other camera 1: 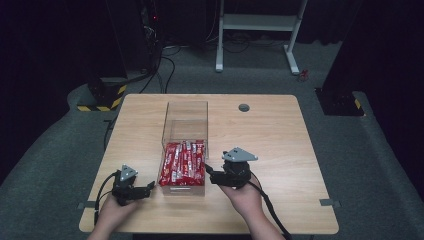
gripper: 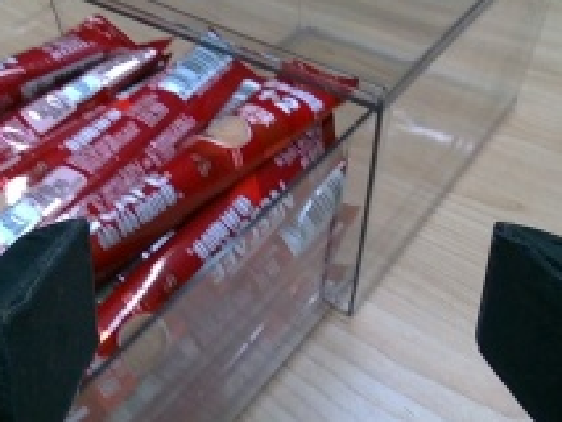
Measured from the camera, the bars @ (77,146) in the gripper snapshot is 6.7 inches away.
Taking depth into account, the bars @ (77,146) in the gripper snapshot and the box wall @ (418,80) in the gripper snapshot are 4.2 inches apart.
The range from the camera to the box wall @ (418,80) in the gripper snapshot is 7.3 inches.
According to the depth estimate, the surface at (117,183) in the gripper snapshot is 6.3 inches from the camera.
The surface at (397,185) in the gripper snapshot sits 8.7 inches from the camera.
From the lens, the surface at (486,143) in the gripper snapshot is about 12.8 inches away.
